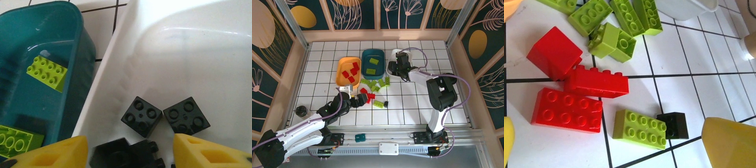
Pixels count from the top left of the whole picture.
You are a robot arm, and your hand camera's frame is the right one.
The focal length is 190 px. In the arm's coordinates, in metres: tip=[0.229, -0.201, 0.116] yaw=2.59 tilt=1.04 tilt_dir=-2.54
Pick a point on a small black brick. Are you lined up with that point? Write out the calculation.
Small black brick: at (674, 125)
Spot straight below the gripper: (540, 136)
Gap right in the image ~ 0.152 m
Gap up in the image ~ 0.016 m
Image right, in the arm's axes = (cos(yaw), sin(yaw)) = (cos(2.59), sin(2.59)) = (-0.852, 0.524)
Image up, in the arm's axes = (-sin(yaw), cos(yaw)) = (-0.524, -0.852)
Move = gap right * image right + gap up * image up = 0.152 * (-0.852, 0.524) + 0.016 * (-0.524, -0.852) = (-0.138, 0.066) m
Target = tip + move = (0.229, -0.201) + (-0.138, 0.066) = (0.091, -0.135) m
Distance to move = sqrt((-0.138)**2 + 0.066**2) = 0.153 m
Lined up (within 0.02 m)? 0.153 >= 0.02, so no
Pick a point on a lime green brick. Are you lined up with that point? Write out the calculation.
Lime green brick: at (639, 128)
Spot straight below the gripper: (540, 136)
Gap right in the image ~ 0.103 m
Gap up in the image ~ 0.012 m
Image right, in the arm's axes = (cos(yaw), sin(yaw)) = (cos(2.59), sin(2.59)) = (-0.852, 0.524)
Image up, in the arm's axes = (-sin(yaw), cos(yaw)) = (-0.524, -0.852)
Move = gap right * image right + gap up * image up = 0.103 * (-0.852, 0.524) + 0.012 * (-0.524, -0.852) = (-0.094, 0.044) m
Target = tip + move = (0.229, -0.201) + (-0.094, 0.044) = (0.135, -0.157) m
Distance to move = sqrt((-0.094)**2 + 0.044**2) = 0.104 m
Lined up (within 0.02 m)? 0.104 >= 0.02, so no
